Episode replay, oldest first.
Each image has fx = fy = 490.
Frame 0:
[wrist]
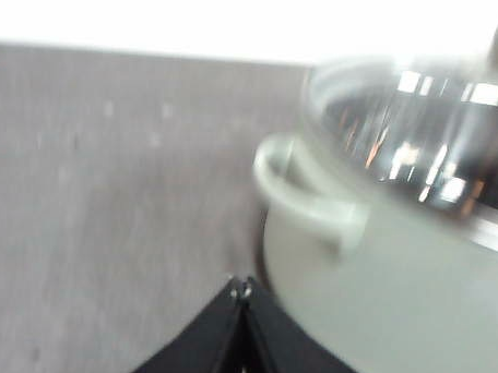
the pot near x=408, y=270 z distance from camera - 22.3 cm
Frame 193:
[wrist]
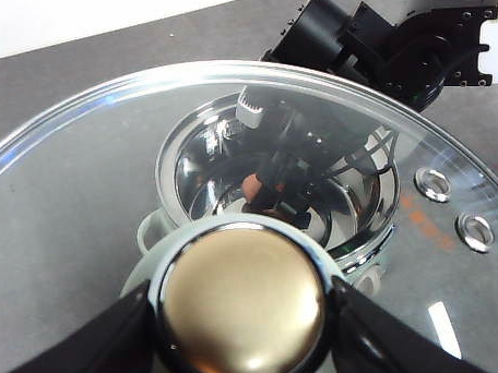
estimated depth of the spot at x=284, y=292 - 11.1 cm
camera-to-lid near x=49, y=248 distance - 56.3 cm
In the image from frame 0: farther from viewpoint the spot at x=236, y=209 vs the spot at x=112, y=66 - the spot at x=112, y=66
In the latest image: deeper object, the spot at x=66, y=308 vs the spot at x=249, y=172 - the spot at x=66, y=308
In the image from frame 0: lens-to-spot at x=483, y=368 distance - 22.6 cm
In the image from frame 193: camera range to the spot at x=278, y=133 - 24.9 cm
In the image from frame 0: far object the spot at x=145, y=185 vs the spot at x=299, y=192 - the spot at x=145, y=185
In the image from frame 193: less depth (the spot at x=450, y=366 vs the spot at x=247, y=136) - the spot at x=450, y=366
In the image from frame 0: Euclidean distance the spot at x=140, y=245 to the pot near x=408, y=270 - 20.8 cm
